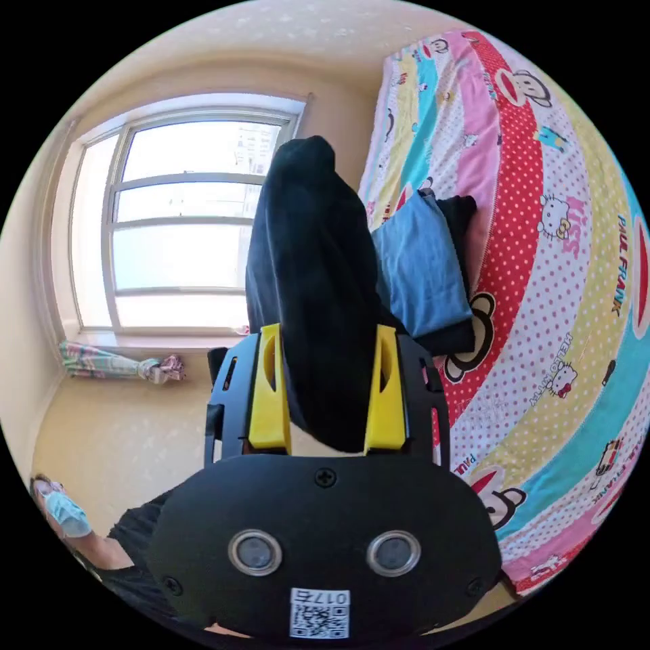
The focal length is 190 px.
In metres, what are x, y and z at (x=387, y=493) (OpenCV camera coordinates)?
(0.018, 0.045, 0.040)

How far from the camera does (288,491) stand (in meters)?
0.041

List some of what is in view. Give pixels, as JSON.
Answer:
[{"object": "window", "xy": [176, 217]}, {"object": "person", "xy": [68, 514]}, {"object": "cartoon-print bedsheet", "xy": [555, 284]}]

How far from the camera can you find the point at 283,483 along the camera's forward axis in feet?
0.139

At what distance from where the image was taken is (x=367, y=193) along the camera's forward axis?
1.609ft

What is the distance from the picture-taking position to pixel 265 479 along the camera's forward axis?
4.3 cm

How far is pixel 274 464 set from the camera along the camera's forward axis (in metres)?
0.047

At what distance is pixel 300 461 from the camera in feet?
0.158

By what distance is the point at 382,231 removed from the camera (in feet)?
1.249

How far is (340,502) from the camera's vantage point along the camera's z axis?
1.52 inches
